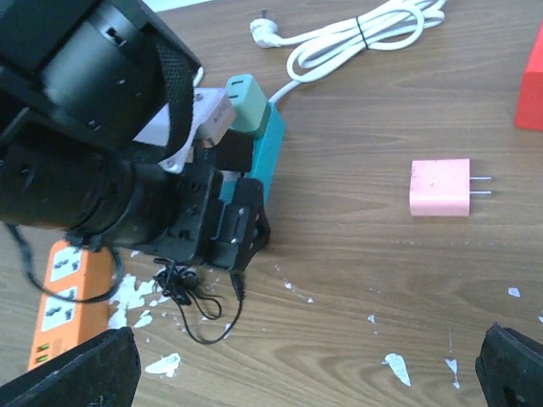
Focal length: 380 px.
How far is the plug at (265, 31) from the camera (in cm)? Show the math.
Physical size ≈ 3.4 cm
Edges: (254, 40), (276, 24)
Apparent size = sqrt((276 - 254)^2 + (40 - 24)^2) = 27 px
Depth = focal length * physical size / apparent size = 380 * 3.4 / 27 = 47.9 cm
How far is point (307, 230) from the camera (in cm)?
32.4
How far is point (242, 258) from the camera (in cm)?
25.6
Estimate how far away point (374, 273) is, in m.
0.284
